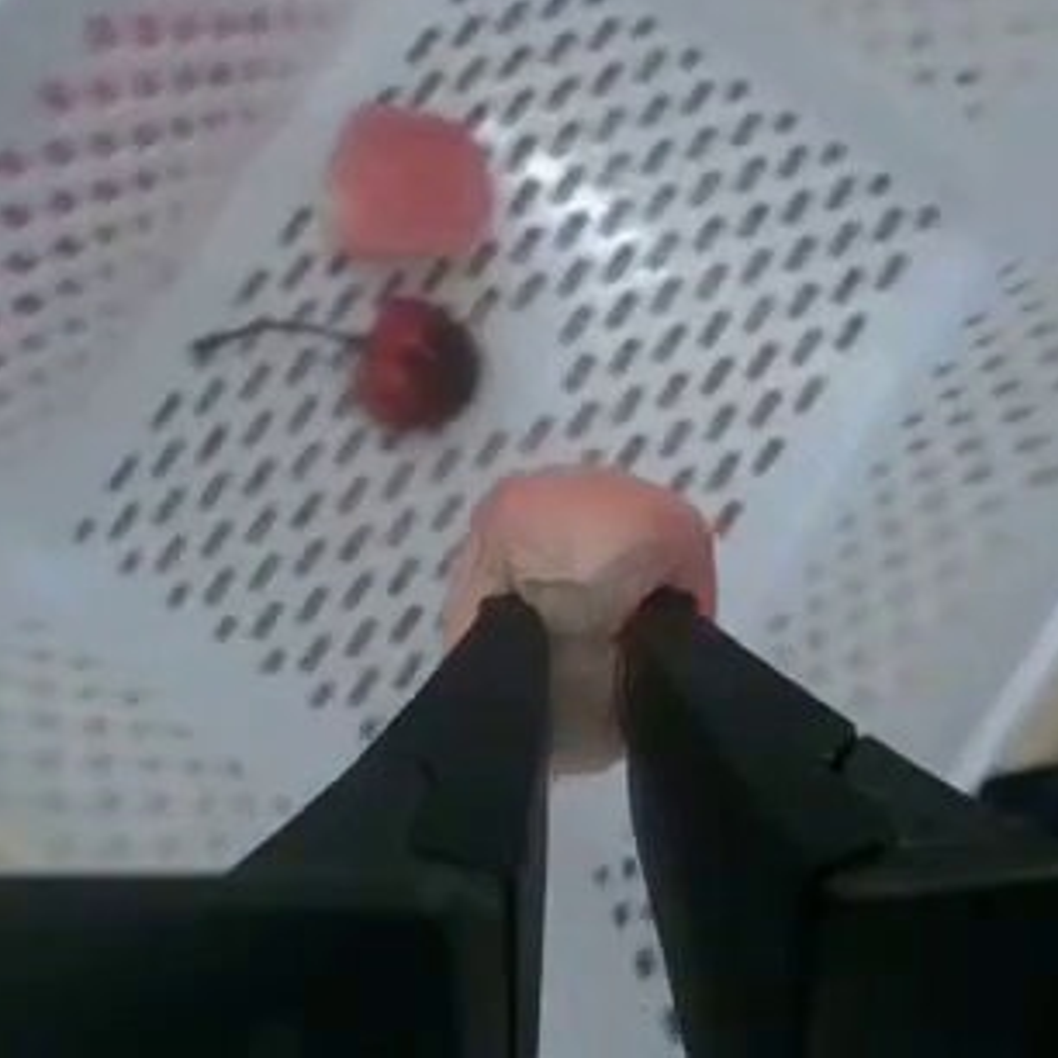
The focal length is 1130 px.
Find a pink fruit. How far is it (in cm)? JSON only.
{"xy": [413, 181], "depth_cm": 20.2}
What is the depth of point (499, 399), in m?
0.22
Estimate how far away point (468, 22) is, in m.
0.22
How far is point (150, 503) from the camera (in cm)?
21.8
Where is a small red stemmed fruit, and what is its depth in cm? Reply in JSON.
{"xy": [420, 368], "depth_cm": 20.1}
